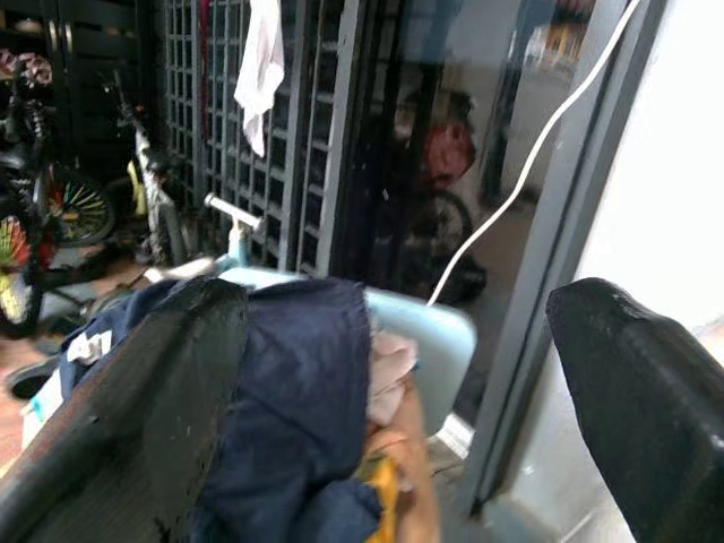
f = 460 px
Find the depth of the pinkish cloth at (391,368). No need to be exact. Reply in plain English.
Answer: The pinkish cloth at (391,368) sits 46 cm from the camera.
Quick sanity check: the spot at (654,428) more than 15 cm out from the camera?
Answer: Nope.
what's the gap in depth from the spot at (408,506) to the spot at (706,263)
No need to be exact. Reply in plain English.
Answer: Measured from the camera, the spot at (706,263) sits behind the spot at (408,506) by 32 cm.
